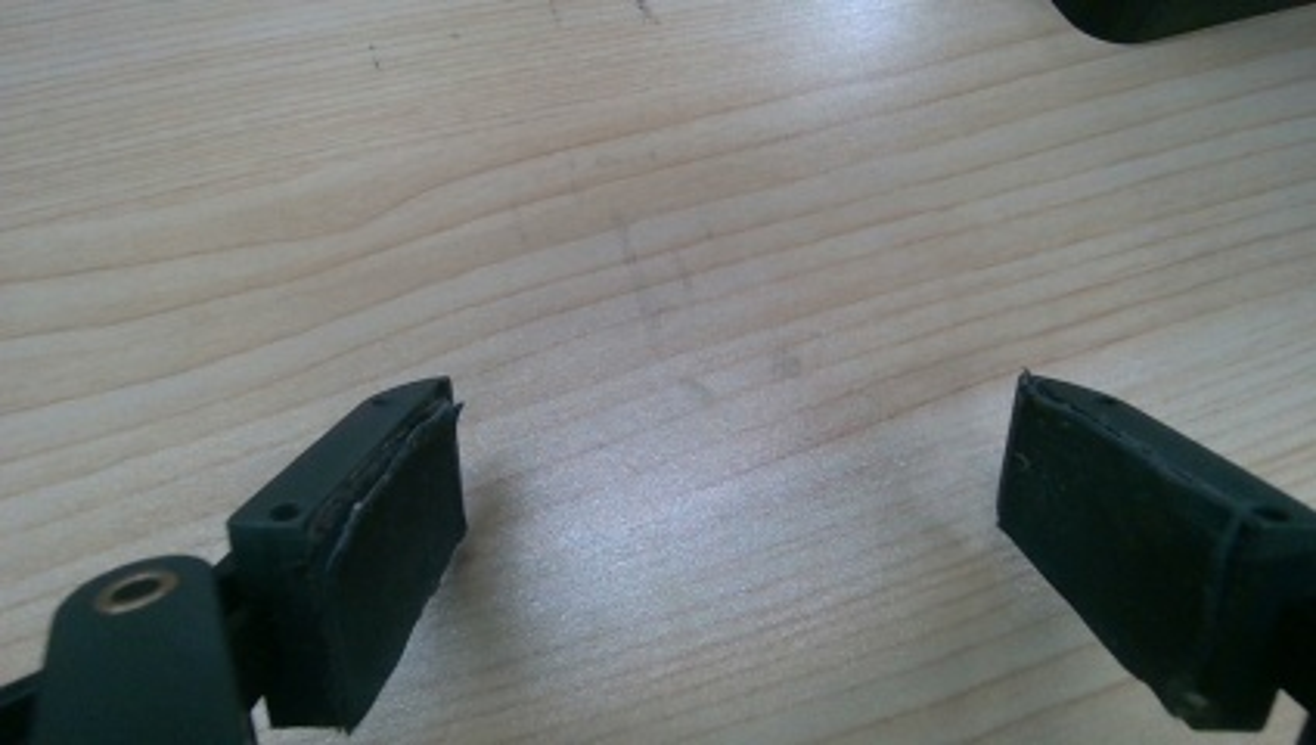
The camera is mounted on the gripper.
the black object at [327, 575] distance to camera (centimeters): 7.0
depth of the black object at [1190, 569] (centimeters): 7.5
